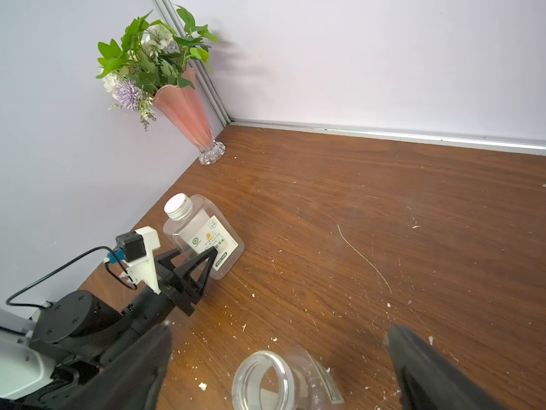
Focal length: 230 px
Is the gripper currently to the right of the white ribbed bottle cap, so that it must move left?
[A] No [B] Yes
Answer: [B] Yes
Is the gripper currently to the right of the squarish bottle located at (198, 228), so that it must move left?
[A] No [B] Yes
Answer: [B] Yes
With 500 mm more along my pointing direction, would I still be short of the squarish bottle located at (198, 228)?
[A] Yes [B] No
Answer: [B] No
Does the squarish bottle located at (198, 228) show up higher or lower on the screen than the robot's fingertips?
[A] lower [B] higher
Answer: [B] higher
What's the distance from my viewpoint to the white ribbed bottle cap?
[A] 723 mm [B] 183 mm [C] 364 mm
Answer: [C] 364 mm
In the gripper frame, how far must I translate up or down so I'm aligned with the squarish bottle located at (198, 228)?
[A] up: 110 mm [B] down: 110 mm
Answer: [B] down: 110 mm
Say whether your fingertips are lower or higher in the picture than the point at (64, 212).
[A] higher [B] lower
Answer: [B] lower
